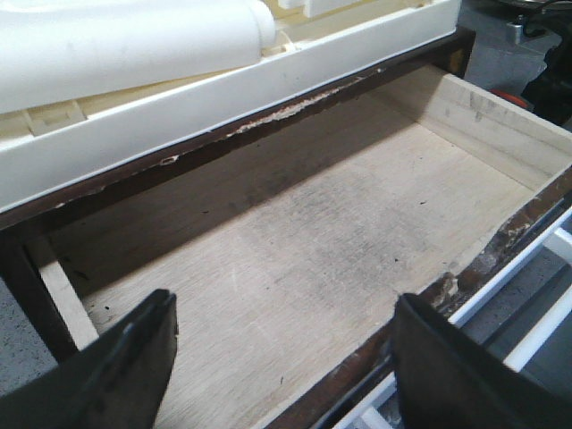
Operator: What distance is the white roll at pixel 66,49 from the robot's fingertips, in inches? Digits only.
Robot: 5.2
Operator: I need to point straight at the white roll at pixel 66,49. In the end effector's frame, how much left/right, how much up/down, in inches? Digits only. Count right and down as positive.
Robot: [-3.2, -2.6]
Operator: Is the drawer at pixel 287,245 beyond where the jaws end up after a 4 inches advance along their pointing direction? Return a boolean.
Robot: true
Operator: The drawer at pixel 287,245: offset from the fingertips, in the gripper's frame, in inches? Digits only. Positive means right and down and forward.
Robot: [0.1, 2.2, 6.2]
